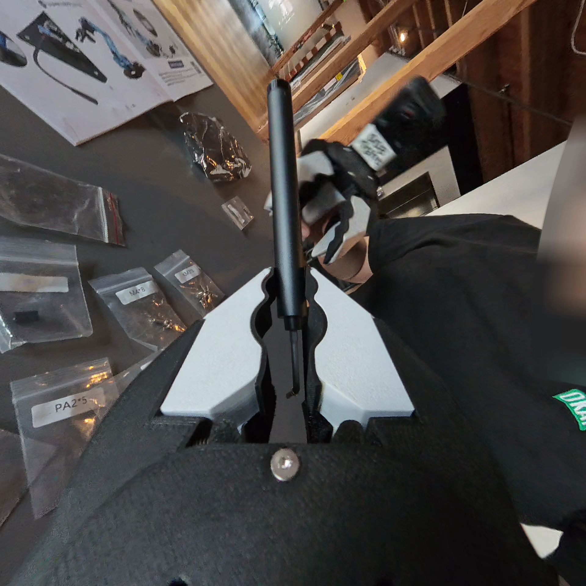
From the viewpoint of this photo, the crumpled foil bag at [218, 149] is 0.348m away.
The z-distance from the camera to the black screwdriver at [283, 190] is 0.140m.
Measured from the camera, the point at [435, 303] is 0.322m away.
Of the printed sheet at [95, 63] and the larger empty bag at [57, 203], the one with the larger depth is the printed sheet.
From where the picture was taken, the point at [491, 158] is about 4.670m away.
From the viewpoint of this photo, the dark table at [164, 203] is 0.245m away.
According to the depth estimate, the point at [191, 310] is 0.218m from the camera.
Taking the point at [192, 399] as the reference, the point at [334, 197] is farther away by 0.174m.
